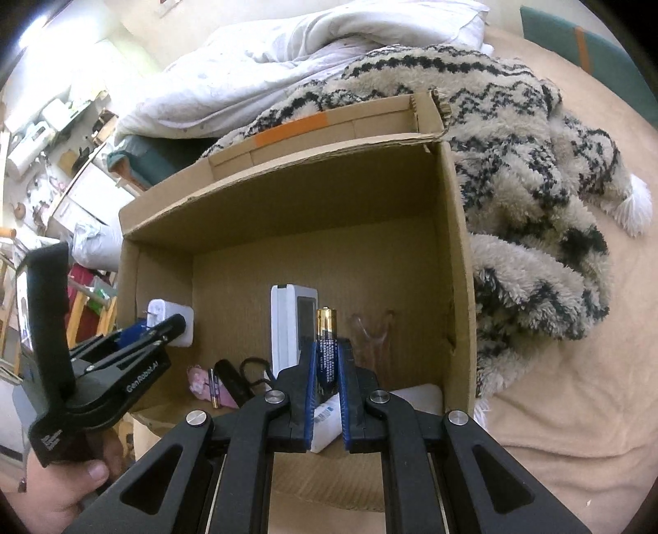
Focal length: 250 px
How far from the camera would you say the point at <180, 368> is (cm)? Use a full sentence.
The camera sees the point at <180, 368> at a depth of 25.2 cm.

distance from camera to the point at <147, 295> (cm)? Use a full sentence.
The z-distance from the camera to the point at <147, 295> is 22.1 cm.

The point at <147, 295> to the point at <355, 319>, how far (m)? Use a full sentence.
The point at <355, 319> lies at a distance from the point at <147, 295> of about 0.216 m.

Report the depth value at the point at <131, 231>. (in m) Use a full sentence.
In camera coordinates, the point at <131, 231> has a depth of 0.187 m.

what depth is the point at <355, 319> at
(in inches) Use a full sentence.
The point at <355, 319> is at a depth of 8.1 in.

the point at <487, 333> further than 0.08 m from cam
yes

